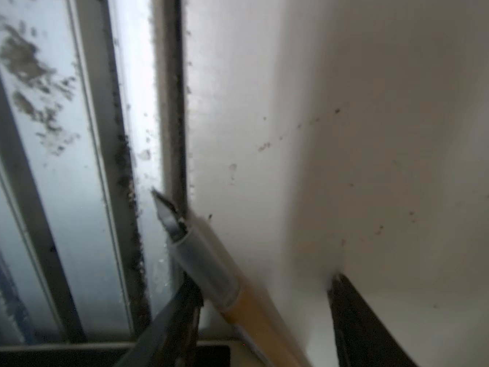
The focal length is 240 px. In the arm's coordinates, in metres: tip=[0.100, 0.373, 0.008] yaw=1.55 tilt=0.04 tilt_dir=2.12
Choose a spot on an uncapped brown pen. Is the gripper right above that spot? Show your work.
Uncapped brown pen: at (209, 263)
Spot straight below the gripper: (262, 286)
Gap right in the image ~ -0.017 m
Gap up in the image ~ 0.021 m
Image right, in the arm's axes = (cos(yaw), sin(yaw)) = (cos(1.55), sin(1.55)) = (0.021, 1.000)
Image up, in the arm's axes = (-sin(yaw), cos(yaw)) = (-1.000, 0.021)
Move = gap right * image right + gap up * image up = -0.017 * (0.021, 1.000) + 0.021 * (-1.000, 0.021) = (-0.021, -0.017) m
Goal = tip + move = (0.100, 0.373) + (-0.021, -0.017) = (0.079, 0.356) m
Length of the move = sqrt((-0.021)**2 + (-0.017)**2) = 0.027 m
Lined up (within 0.02 m)? 0.027 >= 0.02, so no
